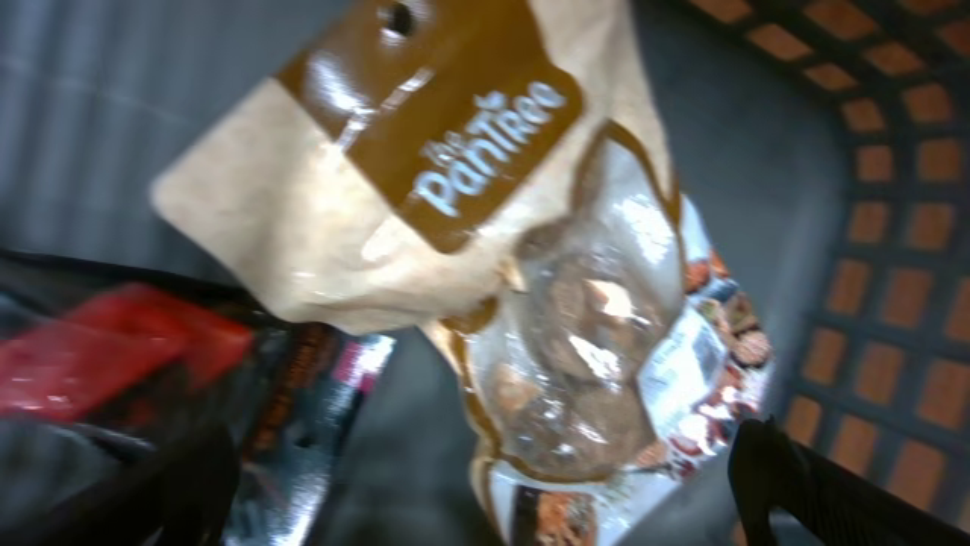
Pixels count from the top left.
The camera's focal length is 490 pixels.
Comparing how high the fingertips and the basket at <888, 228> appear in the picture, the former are lower.
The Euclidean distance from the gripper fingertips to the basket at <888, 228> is 22.6 cm.
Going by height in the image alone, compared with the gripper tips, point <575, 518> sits lower.
